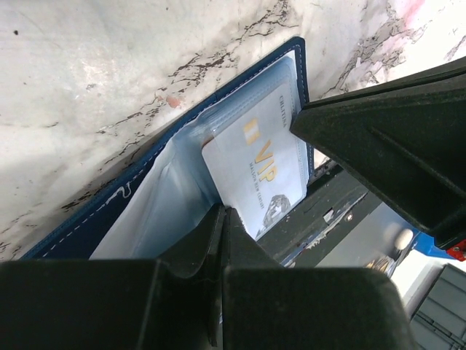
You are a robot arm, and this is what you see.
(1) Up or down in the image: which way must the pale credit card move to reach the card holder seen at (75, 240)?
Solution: down
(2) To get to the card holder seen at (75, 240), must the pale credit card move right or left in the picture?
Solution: left
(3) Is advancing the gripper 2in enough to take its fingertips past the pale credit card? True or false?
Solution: True.
